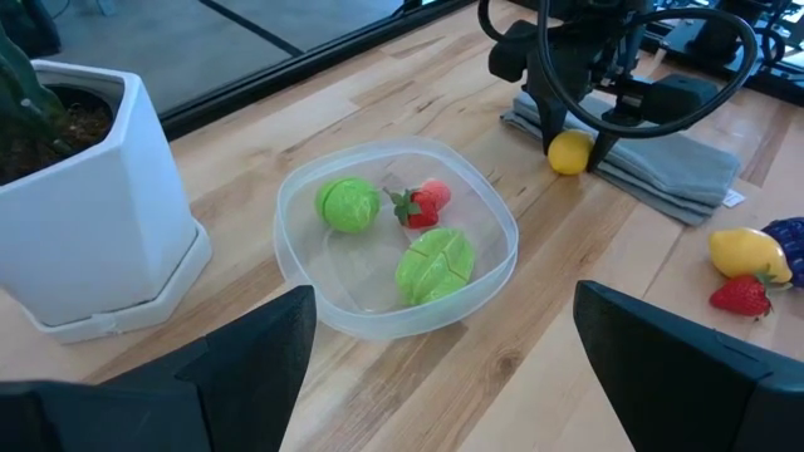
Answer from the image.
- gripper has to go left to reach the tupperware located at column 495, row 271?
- No
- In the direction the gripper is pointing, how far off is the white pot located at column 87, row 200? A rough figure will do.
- 11 centimetres
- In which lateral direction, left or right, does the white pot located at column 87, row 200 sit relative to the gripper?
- Left
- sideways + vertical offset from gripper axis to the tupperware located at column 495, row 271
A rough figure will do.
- Right by 5 centimetres and down by 7 centimetres
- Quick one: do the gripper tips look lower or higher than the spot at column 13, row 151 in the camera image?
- Lower
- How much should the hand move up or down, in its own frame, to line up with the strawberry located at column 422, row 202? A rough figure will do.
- Down by 4 centimetres
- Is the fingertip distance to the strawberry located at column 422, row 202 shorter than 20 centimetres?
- No
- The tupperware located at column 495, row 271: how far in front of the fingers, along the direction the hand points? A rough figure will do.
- 16 centimetres
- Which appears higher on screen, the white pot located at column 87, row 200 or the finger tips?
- The white pot located at column 87, row 200
